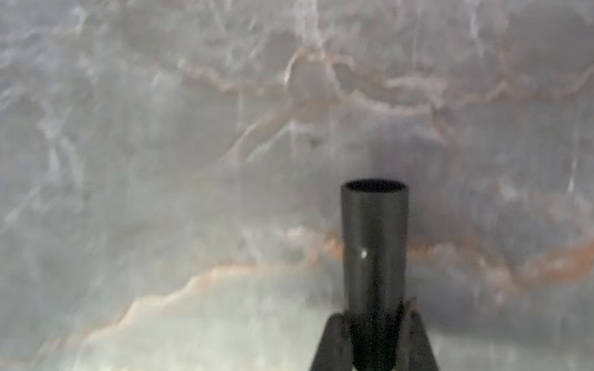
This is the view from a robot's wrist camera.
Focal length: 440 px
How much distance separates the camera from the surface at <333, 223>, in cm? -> 10.7 cm.
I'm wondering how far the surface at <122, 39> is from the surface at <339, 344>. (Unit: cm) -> It's about 8.1 cm.
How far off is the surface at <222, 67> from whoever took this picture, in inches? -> 4.1 in from the camera.
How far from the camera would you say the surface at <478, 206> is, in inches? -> Estimated at 3.8 in.
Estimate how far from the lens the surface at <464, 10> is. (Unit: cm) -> It's about 8.7 cm away.
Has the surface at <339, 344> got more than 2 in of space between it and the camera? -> Yes
